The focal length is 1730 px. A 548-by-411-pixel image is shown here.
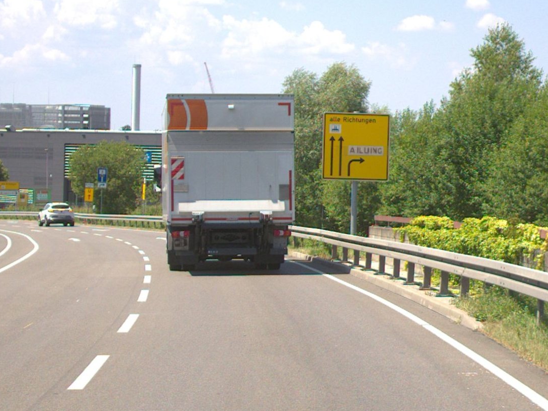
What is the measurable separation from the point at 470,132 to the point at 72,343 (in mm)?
48118

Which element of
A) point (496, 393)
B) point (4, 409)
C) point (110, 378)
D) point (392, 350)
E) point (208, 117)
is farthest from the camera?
point (208, 117)

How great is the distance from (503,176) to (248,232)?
2847cm

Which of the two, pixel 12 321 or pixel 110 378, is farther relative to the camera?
pixel 12 321

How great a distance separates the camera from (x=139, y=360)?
16.1 metres

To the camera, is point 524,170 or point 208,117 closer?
point 208,117

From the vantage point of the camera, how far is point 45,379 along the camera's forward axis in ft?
47.1

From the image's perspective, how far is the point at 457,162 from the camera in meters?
65.4

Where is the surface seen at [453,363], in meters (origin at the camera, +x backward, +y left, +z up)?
(-15.79, -1.64, -1.43)

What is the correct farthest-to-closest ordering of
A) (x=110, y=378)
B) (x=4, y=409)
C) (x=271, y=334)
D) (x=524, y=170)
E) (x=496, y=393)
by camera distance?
(x=524, y=170) → (x=271, y=334) → (x=110, y=378) → (x=496, y=393) → (x=4, y=409)

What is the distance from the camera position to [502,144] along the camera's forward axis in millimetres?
64094

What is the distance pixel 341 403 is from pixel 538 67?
5661 centimetres

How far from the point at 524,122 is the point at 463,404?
171 ft

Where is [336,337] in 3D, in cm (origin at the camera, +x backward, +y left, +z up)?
(-1843, -66, -140)

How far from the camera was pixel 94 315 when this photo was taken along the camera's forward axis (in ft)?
72.3

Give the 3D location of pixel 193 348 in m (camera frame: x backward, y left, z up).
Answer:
(-17.36, 0.80, -1.42)

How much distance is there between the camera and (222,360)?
632 inches

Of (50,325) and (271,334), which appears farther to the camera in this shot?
(50,325)

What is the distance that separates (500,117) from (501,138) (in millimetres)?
1050

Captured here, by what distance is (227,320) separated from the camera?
21132 mm

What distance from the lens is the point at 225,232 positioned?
34326mm

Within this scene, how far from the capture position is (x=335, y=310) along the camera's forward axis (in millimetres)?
22932

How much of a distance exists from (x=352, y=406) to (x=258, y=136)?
70.4 ft
